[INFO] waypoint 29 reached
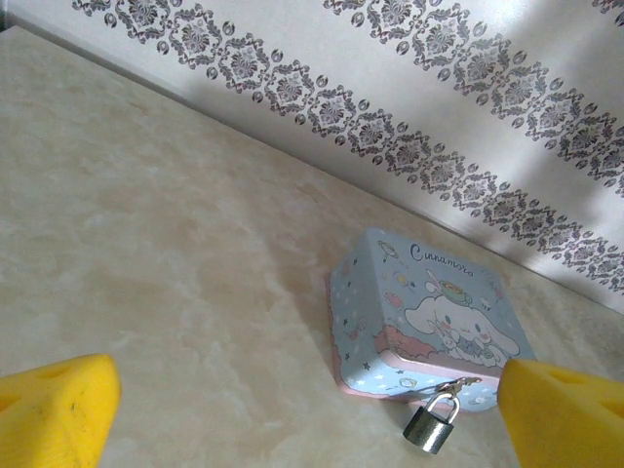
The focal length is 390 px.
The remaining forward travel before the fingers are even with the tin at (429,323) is 17.5 centimeters.
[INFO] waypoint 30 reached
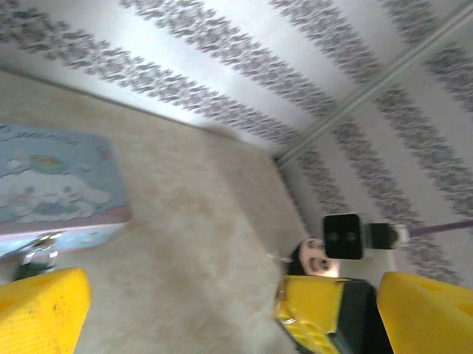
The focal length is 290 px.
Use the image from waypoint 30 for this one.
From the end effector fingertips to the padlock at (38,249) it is 28.0 centimeters.
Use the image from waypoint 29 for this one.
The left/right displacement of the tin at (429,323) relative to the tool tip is 9.6 centimeters right.
